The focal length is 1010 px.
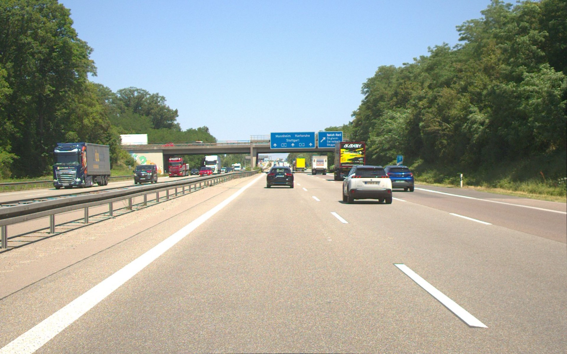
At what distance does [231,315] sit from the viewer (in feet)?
33.9

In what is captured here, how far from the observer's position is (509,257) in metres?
17.1

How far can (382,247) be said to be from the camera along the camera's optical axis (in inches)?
732

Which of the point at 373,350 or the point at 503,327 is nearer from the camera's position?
the point at 373,350

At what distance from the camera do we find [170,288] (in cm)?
1237

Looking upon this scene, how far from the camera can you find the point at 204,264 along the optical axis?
15302 millimetres

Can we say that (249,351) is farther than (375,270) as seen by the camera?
No

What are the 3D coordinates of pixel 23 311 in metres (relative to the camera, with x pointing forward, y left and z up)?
(10.40, 2.66, -1.41)

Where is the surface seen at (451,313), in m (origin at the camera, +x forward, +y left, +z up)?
(10.58, -1.78, -1.46)

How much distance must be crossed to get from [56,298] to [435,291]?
4.47 meters

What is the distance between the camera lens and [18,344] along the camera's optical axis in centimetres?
848

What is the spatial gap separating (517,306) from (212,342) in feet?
13.3

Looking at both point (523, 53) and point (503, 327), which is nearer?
point (503, 327)

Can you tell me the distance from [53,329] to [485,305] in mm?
4750

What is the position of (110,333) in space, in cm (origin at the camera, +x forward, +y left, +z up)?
(917, 155, -144)

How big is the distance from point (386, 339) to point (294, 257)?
7.79 meters

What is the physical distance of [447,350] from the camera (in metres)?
8.40

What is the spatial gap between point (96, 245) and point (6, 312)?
836cm

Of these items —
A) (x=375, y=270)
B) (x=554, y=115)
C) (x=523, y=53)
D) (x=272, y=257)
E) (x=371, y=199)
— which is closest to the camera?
(x=375, y=270)

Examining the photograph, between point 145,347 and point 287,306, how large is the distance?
2743 mm

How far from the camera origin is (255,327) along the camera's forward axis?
31.2 feet

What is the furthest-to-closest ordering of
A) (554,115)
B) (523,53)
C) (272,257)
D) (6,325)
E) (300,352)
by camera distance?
(523,53)
(554,115)
(272,257)
(6,325)
(300,352)

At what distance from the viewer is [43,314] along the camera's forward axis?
401 inches
